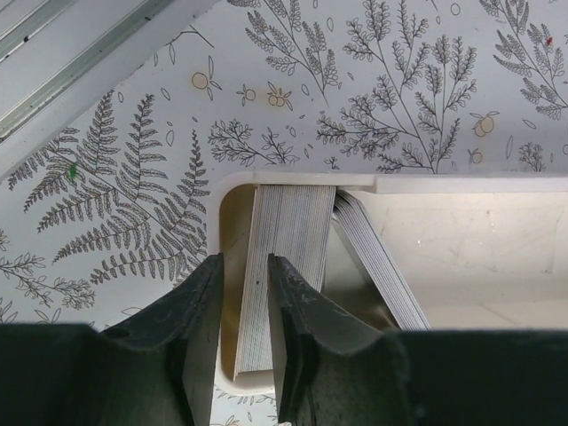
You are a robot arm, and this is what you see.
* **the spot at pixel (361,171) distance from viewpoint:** 227 mm
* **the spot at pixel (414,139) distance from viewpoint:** 231 mm
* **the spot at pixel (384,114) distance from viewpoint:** 224 mm
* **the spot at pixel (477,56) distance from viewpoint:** 232 mm
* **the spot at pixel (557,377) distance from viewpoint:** 32 mm
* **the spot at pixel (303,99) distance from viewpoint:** 211 mm
